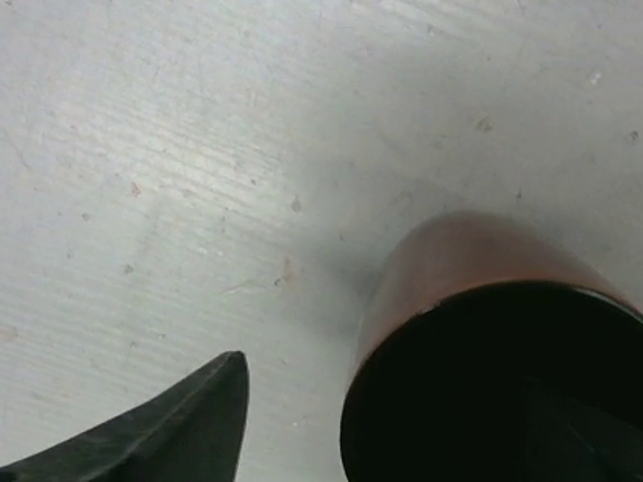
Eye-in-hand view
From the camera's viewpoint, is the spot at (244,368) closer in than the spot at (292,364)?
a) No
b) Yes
b
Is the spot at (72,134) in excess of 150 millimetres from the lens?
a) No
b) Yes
b
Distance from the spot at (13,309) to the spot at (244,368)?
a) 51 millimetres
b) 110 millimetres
b
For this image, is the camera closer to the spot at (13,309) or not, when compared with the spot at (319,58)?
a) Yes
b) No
b
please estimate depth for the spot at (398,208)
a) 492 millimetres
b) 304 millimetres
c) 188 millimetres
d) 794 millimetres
c
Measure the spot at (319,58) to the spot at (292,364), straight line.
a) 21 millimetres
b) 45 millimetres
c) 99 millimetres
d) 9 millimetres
c
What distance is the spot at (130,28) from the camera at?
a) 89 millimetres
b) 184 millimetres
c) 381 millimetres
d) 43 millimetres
b
